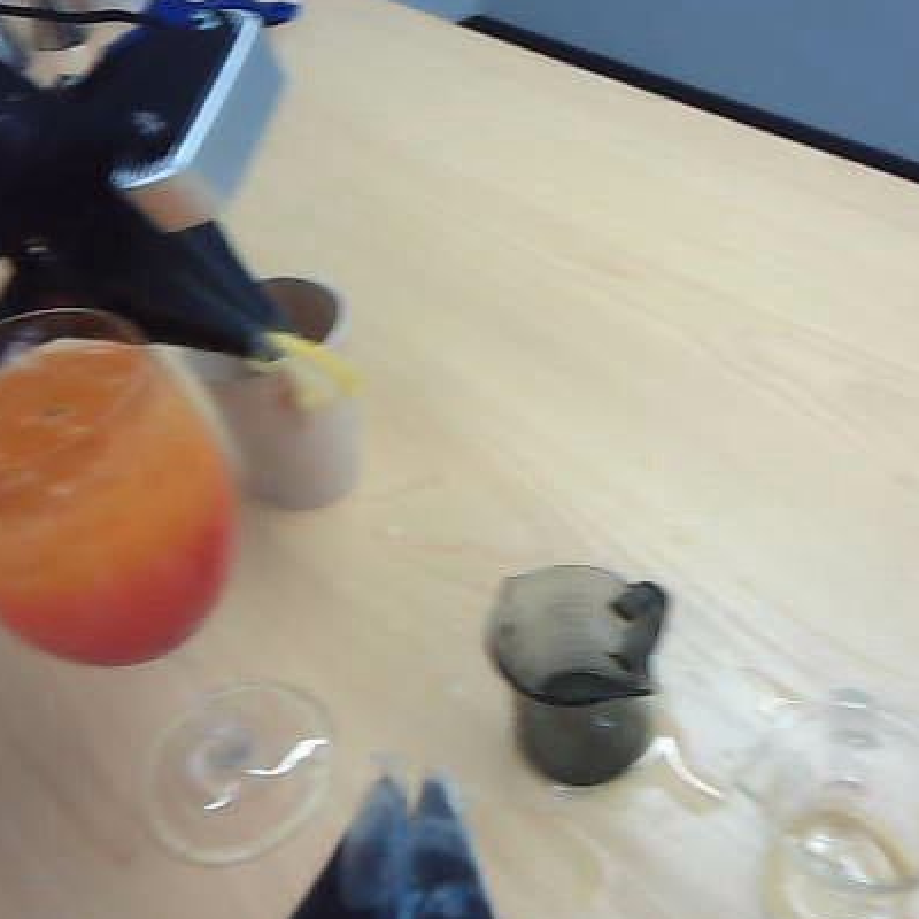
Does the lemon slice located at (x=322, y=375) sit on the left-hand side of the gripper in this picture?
Yes
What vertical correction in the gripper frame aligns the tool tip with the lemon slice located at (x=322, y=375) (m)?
0.148 down
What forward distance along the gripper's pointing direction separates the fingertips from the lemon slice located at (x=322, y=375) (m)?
0.327
